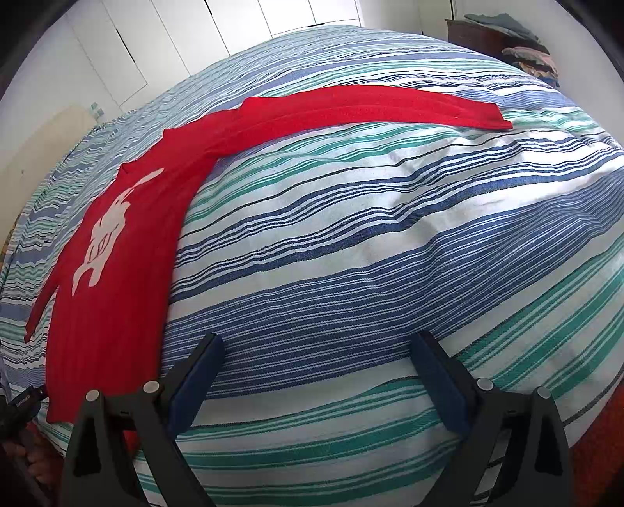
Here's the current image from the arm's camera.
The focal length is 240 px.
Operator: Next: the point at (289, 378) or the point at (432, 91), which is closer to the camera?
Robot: the point at (289, 378)
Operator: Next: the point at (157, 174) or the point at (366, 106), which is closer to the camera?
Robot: the point at (366, 106)
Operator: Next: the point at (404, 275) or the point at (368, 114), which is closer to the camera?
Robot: the point at (404, 275)
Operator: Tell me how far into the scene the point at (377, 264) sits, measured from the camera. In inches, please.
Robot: 4.4 inches
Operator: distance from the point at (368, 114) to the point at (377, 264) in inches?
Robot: 6.4 inches
